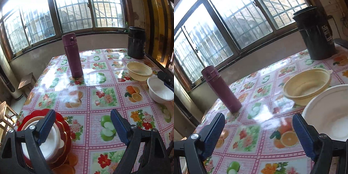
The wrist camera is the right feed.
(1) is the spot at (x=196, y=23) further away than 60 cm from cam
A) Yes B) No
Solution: A)
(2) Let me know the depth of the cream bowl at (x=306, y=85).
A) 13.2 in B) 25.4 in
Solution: A)
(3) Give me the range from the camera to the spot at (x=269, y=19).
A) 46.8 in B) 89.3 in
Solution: A)
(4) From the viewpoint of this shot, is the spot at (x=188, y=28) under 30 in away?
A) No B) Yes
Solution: A)
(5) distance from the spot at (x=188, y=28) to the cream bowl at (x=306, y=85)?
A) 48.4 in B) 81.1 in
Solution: B)
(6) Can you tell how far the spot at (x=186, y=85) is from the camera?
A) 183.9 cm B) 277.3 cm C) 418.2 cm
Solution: A)
